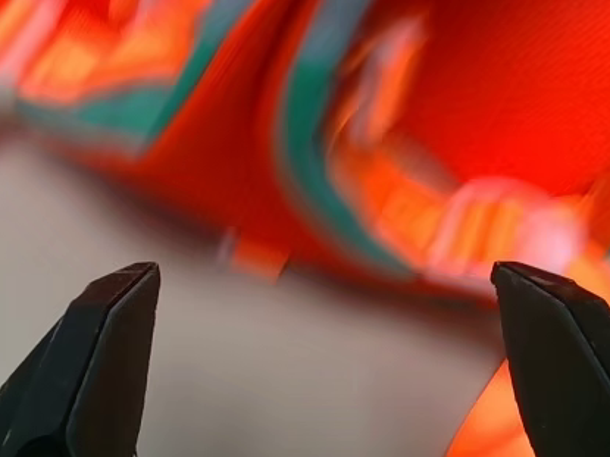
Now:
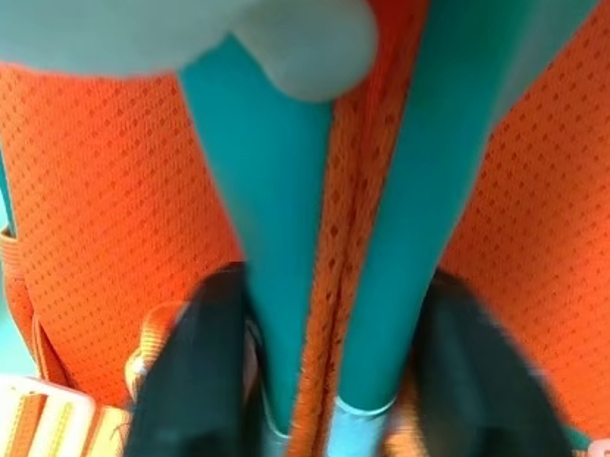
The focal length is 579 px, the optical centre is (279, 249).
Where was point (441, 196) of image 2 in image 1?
out of view
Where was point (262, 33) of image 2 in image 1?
out of view
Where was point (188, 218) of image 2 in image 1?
out of view
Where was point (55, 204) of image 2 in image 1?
out of view
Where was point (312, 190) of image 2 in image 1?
out of view
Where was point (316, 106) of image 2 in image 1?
out of view
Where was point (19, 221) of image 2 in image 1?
out of view
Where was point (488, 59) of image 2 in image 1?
out of view
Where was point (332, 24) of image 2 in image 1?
out of view
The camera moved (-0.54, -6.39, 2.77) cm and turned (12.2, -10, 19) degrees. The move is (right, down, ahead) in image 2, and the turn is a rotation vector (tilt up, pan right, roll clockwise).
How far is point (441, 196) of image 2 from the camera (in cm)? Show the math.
In image 1: out of view, so can't triangulate
Depth by eye ≈ 8.7 cm
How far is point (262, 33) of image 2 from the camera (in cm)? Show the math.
In image 1: out of view, so can't triangulate
Depth by eye ≈ 7.3 cm
